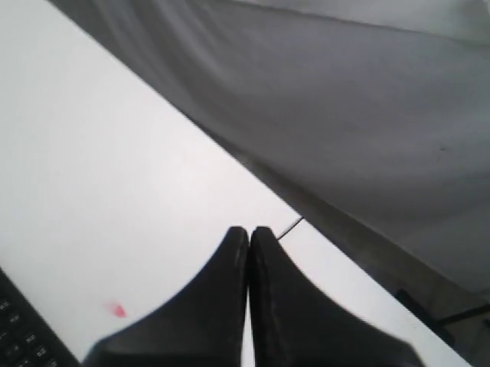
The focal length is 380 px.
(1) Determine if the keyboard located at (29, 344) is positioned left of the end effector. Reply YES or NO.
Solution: YES.
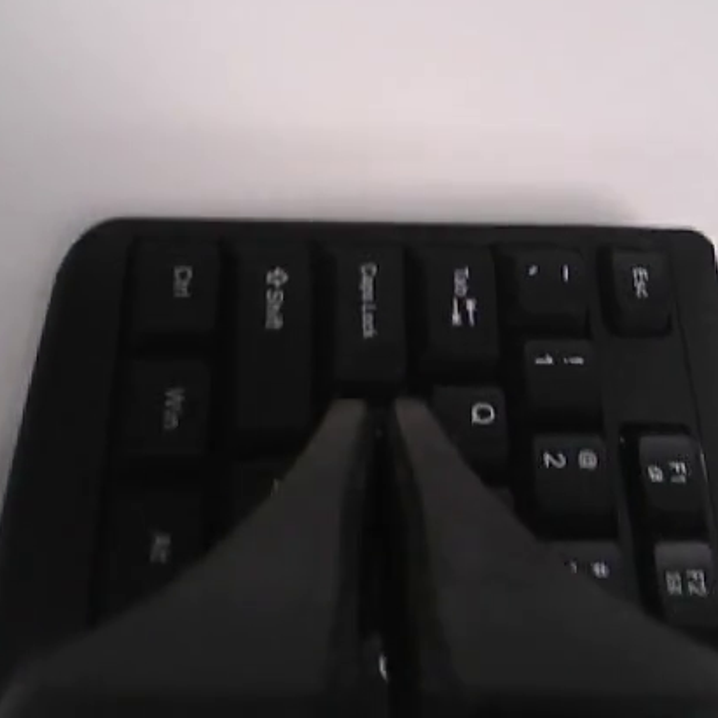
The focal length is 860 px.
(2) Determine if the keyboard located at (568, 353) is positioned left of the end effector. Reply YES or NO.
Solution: NO.
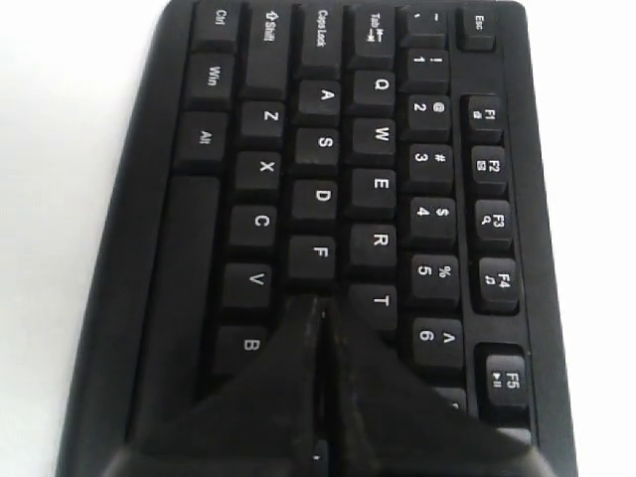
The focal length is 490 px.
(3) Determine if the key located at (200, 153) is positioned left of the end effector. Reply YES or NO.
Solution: YES.
